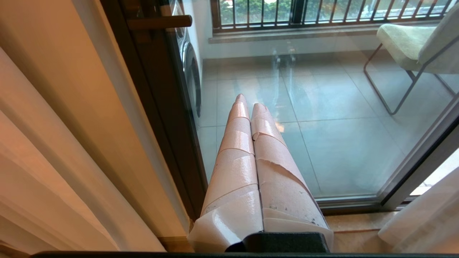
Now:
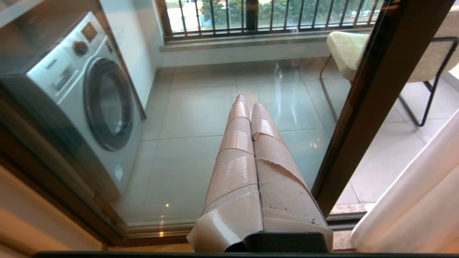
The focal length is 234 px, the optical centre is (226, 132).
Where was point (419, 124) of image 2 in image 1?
out of view
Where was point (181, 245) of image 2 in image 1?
hidden
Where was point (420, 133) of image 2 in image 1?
out of view
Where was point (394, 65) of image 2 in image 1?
out of view
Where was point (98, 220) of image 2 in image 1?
[182, 186]
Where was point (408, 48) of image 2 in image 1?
out of view
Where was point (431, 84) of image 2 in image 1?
out of view
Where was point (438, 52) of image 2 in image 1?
out of view
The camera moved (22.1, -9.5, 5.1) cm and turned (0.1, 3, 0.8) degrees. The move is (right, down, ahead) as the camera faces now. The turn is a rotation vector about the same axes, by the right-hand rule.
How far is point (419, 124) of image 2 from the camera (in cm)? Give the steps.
Match in image 1: out of view, so can't triangulate
Depth by eye ≈ 149.8 cm
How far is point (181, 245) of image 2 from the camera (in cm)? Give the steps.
Match in image 1: hidden, so can't triangulate
Depth by eye ≈ 97.0 cm
